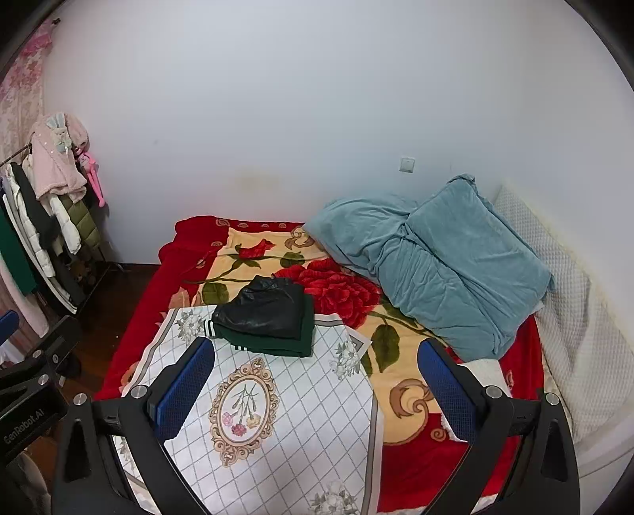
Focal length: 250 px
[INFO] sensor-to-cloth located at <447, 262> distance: 33 in
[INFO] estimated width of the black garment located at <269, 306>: 10 in
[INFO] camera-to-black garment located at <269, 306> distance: 32 in
